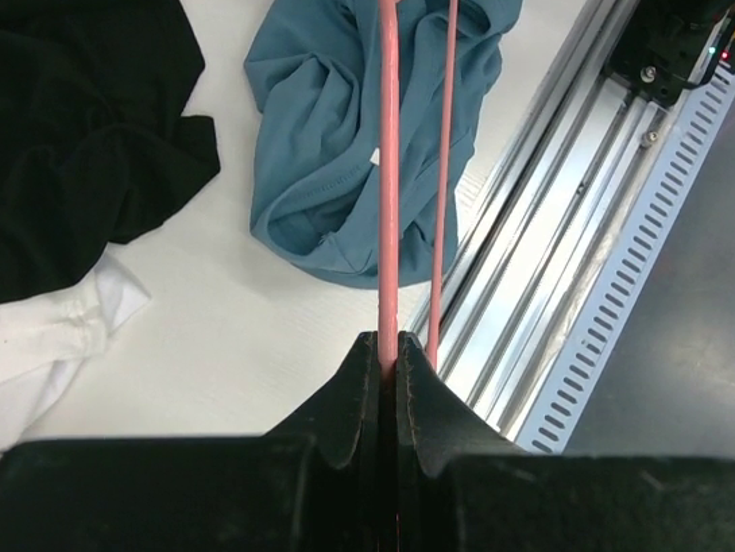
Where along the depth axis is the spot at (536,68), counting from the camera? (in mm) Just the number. 436
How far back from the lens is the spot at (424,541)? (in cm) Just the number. 5.5
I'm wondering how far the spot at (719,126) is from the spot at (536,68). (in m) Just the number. 0.174
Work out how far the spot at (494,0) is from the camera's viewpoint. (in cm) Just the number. 36.3
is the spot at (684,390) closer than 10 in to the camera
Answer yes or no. no
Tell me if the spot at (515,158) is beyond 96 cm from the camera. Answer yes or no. no
